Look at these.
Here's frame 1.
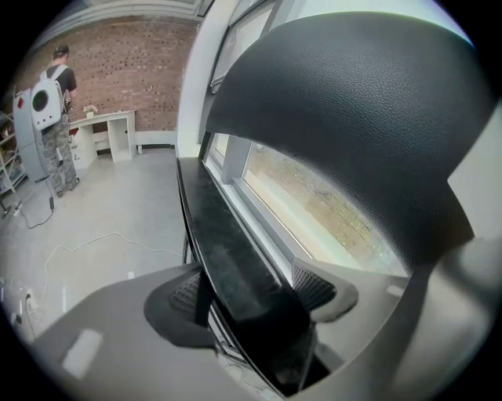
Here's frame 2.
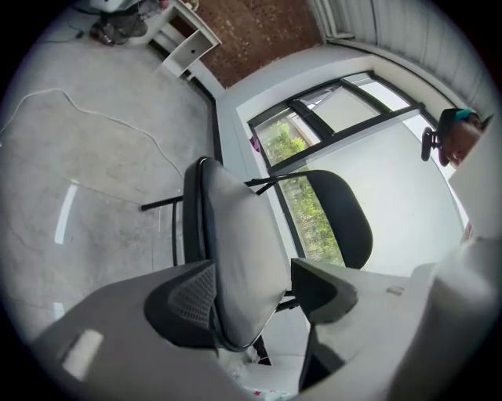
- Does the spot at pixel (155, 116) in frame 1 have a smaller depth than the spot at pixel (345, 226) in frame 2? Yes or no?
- no
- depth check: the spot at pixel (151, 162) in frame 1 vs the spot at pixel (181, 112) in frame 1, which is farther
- the spot at pixel (151, 162) in frame 1
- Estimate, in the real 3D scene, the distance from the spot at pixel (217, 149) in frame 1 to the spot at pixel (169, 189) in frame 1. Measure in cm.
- 61.4 cm
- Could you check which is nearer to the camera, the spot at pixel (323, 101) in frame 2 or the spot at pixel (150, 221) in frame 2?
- the spot at pixel (150, 221) in frame 2
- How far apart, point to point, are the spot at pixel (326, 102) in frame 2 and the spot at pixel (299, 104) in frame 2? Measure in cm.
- 39.8 cm
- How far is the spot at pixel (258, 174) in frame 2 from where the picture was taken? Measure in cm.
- 78.9 cm
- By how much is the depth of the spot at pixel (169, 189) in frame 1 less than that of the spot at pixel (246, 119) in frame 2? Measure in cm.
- 32.2 cm
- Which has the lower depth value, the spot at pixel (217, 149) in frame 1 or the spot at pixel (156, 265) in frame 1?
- the spot at pixel (156, 265) in frame 1
